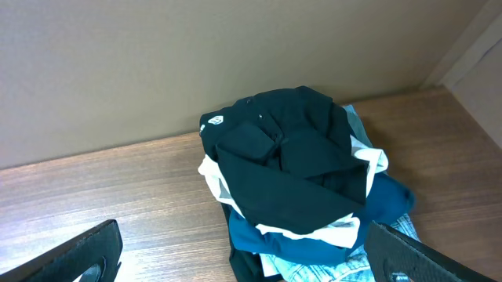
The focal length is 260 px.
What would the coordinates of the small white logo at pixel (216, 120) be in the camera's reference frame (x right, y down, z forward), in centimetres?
(-4.6, -2.9, 37.2)
